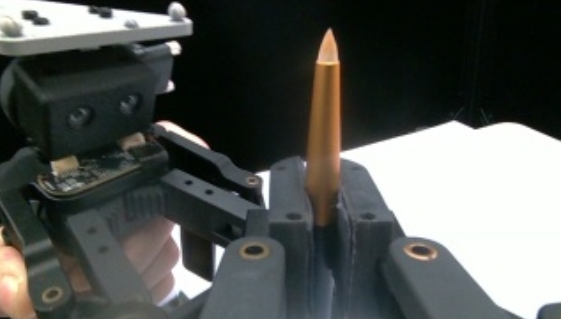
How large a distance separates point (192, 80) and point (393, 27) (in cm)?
71.3

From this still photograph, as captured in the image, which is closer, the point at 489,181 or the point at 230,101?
the point at 489,181

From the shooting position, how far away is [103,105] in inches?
5.08

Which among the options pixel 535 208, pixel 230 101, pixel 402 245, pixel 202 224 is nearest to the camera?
pixel 402 245

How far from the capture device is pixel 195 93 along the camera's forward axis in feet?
3.991

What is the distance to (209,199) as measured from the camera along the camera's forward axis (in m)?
0.151

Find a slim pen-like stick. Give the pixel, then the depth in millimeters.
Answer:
[321,121], 83 millimeters

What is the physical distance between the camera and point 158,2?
42.49 inches

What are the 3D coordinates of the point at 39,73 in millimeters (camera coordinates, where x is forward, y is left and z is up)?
(118, 74, 26)

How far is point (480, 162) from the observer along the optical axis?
1.517ft

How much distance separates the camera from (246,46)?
1.206m

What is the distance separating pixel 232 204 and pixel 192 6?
1092 mm

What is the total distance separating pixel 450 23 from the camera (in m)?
1.387

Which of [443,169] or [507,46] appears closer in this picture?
[443,169]

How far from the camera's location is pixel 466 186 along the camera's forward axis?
1.382ft

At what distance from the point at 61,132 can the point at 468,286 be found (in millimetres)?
125

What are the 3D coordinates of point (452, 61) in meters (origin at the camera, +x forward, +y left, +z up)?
(1.450, -0.650, 0.371)

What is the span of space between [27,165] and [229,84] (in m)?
1.120
